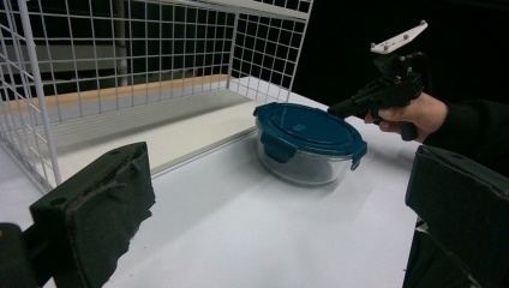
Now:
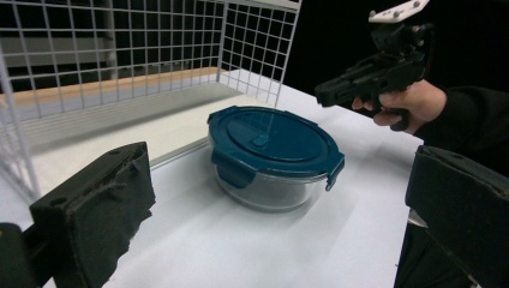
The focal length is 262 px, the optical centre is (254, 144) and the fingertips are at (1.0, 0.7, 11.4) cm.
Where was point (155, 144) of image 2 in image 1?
[169, 148]
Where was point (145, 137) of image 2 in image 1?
[160, 140]
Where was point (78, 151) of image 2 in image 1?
[95, 154]
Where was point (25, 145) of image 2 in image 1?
[53, 147]
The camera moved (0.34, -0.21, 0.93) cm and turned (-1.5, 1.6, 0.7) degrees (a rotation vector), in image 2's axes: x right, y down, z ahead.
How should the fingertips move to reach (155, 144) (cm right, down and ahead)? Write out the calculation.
Same point in image 1: (169, 148)
Lens distortion: small
Without the rotation = (169, 148) rotated by (1.5, -1.6, -0.7) degrees = (161, 142)
Parallax in x = 161 - 155 = 6 px, too small to triangulate
Depth: about 32.7 cm
Right of the camera = (x - centre x) * depth / focal length = (155 - 254) * 32.7 / 262 = -12.4 cm
Down from the camera = (y - centre y) * depth / focal length = (144 - 144) * 32.7 / 262 = 0.0 cm
From the fingertips = (right, down, depth) - fingertips = (-12.4, 0.0, 32.7) - (1.0, 0.7, 11.4) = (-13.4, -0.7, 21.3) cm
Between the fingers? no
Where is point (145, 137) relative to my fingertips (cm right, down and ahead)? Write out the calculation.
Same point in image 1: (160, 140)
Lens distortion: small
Without the rotation = (160, 140) rotated by (1.5, -1.6, -0.7) degrees = (152, 134)
Parallax in x = 152 - 145 = 7 px, too small to triangulate
Depth: about 33.5 cm
Right of the camera = (x - centre x) * depth / focal length = (145 - 254) * 33.5 / 262 = -13.9 cm
Down from the camera = (y - centre y) * depth / focal length = (137 - 144) * 33.5 / 262 = -0.9 cm
From the fingertips = (right, down, depth) - fingertips = (-13.9, -0.9, 33.5) - (1.0, 0.7, 11.4) = (-14.9, -1.6, 22.1) cm
Between the fingers? no
